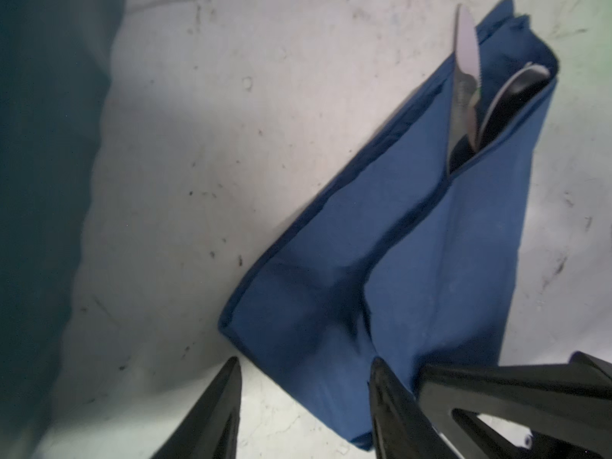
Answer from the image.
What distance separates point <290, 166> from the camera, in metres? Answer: 0.101 m.
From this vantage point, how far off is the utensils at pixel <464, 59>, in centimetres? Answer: 12.1 cm.
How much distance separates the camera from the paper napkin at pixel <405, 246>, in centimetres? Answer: 11.5 cm.
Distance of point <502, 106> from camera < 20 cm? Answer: Yes.
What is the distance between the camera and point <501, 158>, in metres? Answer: 0.122 m.
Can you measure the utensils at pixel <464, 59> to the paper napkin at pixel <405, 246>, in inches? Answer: 3.5 in.
